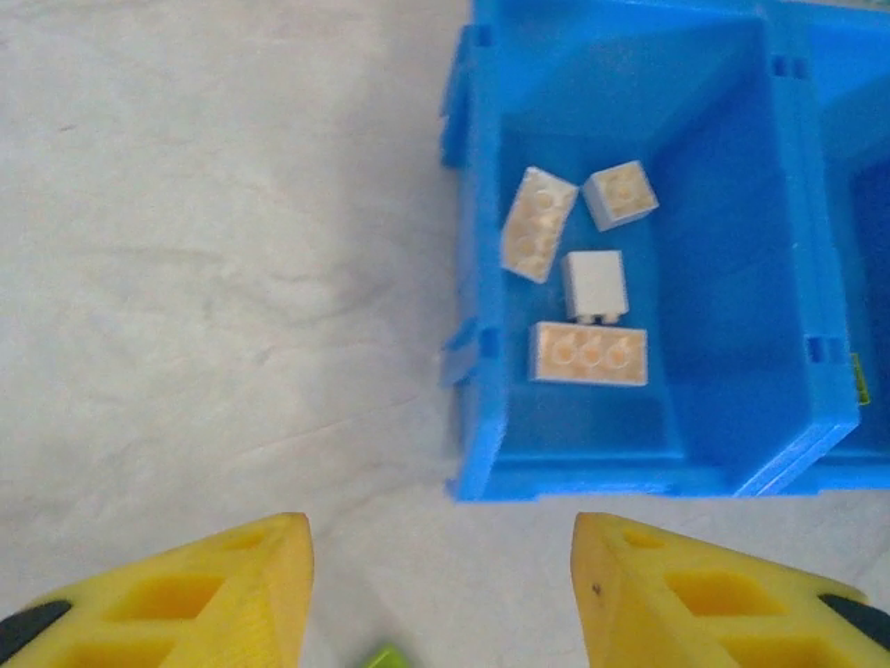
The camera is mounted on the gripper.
What's the remaining forward stroke to the pale tan lego at (576, 354)? In centimeters, please.
=> 20.3cm.
Horizontal alignment with the pale tan lego at (576, 354) requires moving which way, left or right?
=> Right.
